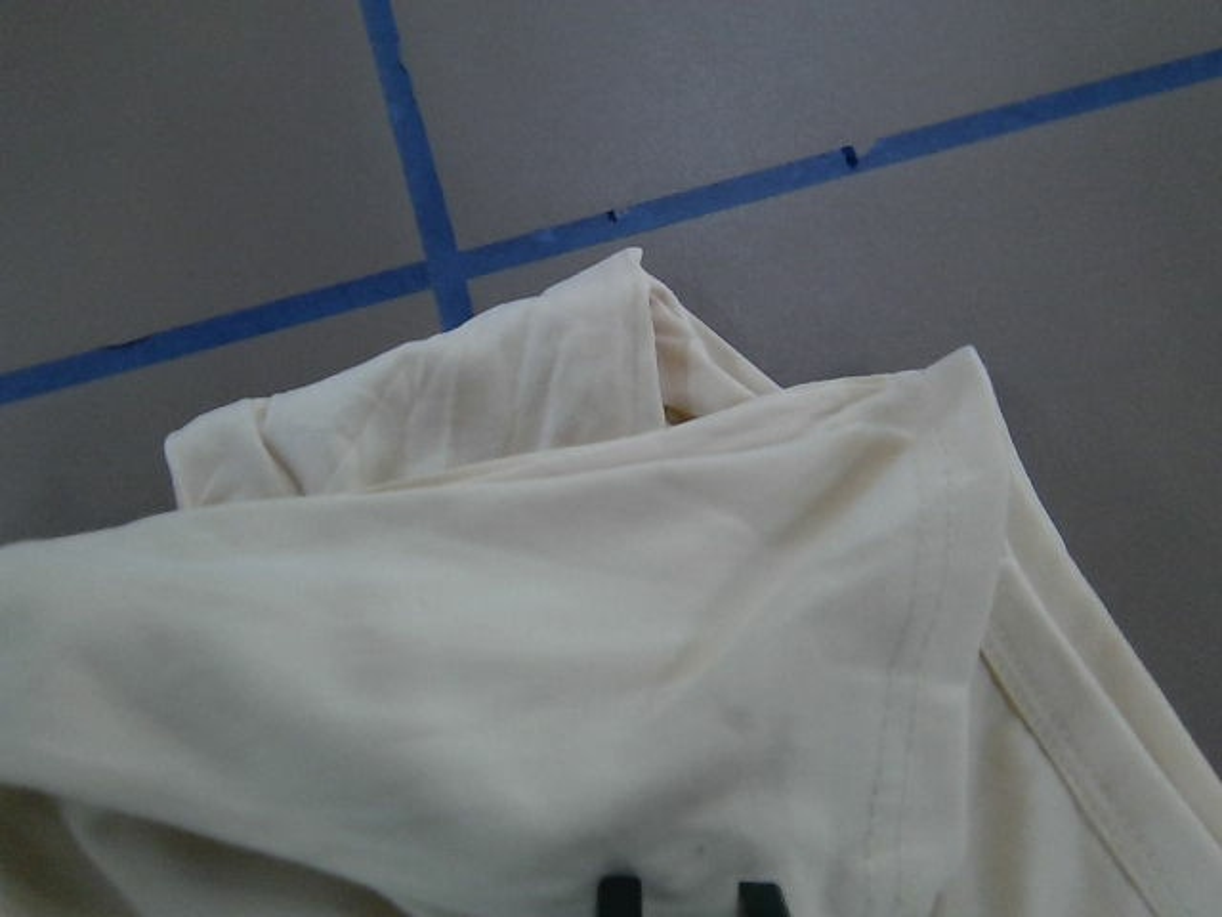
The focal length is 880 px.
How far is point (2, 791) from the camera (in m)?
0.19
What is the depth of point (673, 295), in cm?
24.9
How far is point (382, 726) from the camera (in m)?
0.18
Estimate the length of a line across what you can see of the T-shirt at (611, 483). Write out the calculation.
Actual size: about 15.4 cm
Edges: (611, 258), (611, 872)
Size in the image = 872 - 258 = 614 px
